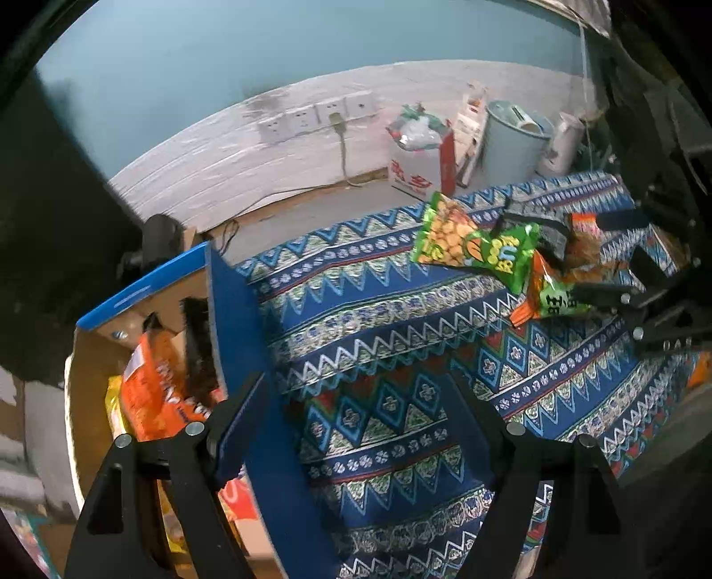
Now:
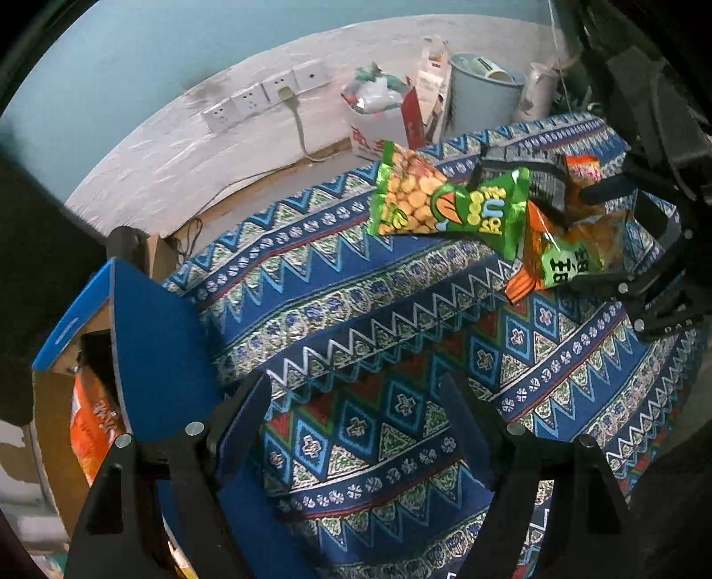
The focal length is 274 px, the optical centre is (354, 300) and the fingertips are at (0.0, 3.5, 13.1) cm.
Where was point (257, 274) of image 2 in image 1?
[320, 279]
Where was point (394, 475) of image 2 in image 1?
[414, 445]
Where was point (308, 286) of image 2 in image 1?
[362, 294]
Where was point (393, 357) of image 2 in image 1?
[421, 355]
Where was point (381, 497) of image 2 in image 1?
[402, 463]
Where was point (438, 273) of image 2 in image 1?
[460, 297]
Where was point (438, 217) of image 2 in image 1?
[466, 255]
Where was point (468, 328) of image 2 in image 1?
[479, 341]
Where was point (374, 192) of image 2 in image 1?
[419, 228]
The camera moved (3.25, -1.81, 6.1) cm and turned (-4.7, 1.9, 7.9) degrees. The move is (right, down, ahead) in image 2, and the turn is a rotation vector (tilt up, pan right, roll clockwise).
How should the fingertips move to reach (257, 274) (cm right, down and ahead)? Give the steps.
Same point in image 1: (320, 279)
Lens distortion: too large to triangulate
Depth by eye ≈ 21.9 cm
Right of the camera ≈ -8.1 cm
Down from the camera ≈ -2.1 cm
From the fingertips = (right, down, depth) - fingertips = (-8.1, -2.1, 21.9) - (0.0, 3.5, 13.1) = (-8.1, -5.6, 8.8) cm
Between the fingers? no
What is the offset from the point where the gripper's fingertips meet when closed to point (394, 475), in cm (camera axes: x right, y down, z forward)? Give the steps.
Same point in image 1: (414, 445)
Lens distortion: too large to triangulate
Depth by eye ≈ 15.3 cm
Right of the camera ≈ 2.7 cm
Down from the camera ≈ 11.6 cm
From the fingertips = (right, down, depth) - fingertips = (2.7, 11.6, 15.3) - (0.0, 3.5, 13.1) = (2.7, 8.1, 2.2) cm
Between the fingers? no
